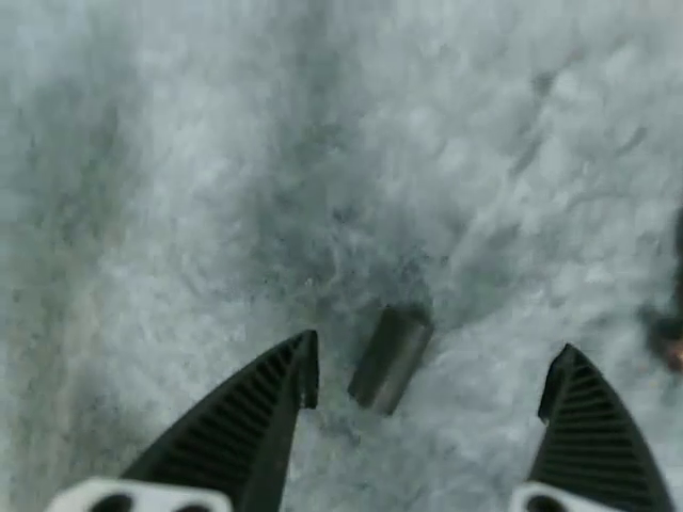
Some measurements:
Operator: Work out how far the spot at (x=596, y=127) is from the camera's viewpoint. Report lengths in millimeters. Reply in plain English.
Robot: Along the camera's viewing axis, the spot at (x=596, y=127) is 153 mm out.
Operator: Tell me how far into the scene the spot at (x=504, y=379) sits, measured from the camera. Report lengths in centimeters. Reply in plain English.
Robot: The spot at (x=504, y=379) lies at roughly 15.6 cm from the camera.
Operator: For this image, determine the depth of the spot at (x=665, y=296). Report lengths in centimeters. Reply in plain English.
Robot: The camera is separated from the spot at (x=665, y=296) by 14.2 cm.
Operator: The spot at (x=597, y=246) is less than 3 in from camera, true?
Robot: No
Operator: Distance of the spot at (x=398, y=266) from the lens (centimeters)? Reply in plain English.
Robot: The spot at (x=398, y=266) has a depth from the camera of 17.2 cm.
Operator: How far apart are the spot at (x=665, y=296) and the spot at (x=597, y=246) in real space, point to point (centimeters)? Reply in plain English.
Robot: The distance separating the spot at (x=665, y=296) and the spot at (x=597, y=246) is roughly 2.3 cm.
